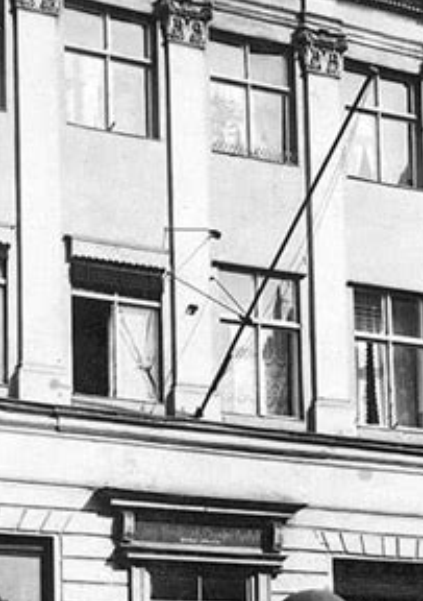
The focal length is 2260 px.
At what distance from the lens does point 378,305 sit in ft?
57.2

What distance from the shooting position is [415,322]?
17608 millimetres

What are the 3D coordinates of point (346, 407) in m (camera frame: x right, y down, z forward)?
(1.01, 0.80, 16.94)

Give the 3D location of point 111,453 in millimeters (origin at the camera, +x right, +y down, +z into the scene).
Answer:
(-701, 1073, 15893)

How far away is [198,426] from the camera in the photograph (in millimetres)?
16224

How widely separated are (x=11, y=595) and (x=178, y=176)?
338cm

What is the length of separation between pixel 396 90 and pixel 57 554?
4.98m

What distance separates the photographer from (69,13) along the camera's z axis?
54.0 feet

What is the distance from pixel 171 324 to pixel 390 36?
3.35 metres

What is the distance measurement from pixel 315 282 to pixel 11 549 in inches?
129

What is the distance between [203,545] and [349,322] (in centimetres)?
224

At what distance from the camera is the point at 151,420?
633 inches

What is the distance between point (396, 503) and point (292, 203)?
2375 millimetres

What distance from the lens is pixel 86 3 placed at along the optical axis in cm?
1656

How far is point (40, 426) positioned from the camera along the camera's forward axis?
15589 mm

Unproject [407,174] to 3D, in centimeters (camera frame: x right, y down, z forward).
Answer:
(155, -99, 1782)

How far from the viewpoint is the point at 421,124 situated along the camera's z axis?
59.2 feet

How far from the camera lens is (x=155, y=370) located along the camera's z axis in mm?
16211
